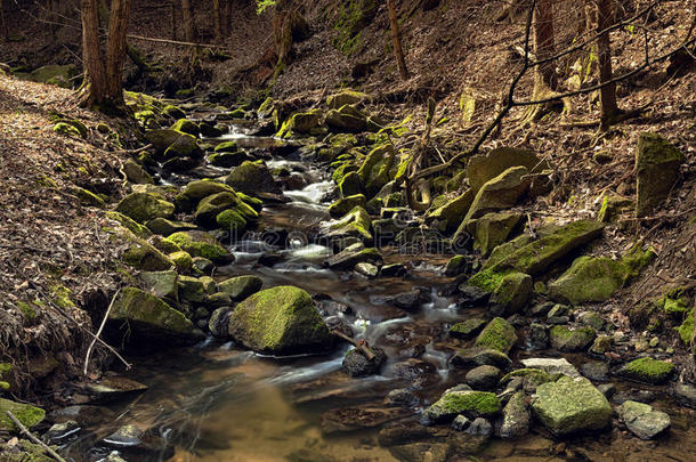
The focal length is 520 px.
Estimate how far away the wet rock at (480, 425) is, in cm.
484.4
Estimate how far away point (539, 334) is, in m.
6.45
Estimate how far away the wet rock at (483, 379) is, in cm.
557.8
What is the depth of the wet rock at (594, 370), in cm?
564.1
